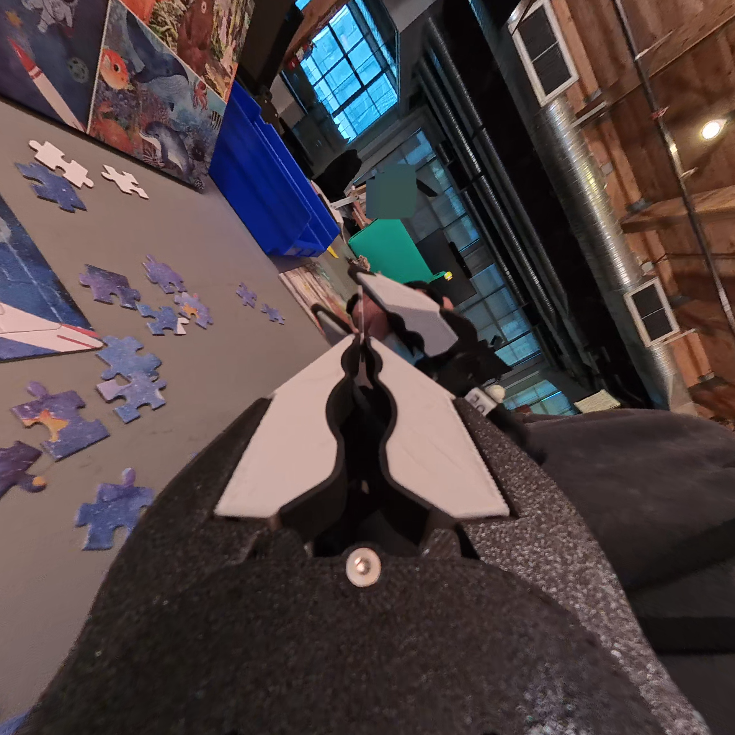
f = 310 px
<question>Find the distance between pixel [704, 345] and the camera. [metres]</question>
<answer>3.601 metres</answer>
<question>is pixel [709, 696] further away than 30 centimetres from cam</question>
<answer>no</answer>
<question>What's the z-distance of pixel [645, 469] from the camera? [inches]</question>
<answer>9.3 inches</answer>
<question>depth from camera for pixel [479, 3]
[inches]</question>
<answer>111.0 inches</answer>
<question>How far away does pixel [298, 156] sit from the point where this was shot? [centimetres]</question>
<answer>402.5 centimetres</answer>
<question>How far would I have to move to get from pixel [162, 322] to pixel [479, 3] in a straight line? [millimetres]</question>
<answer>4344 millimetres</answer>
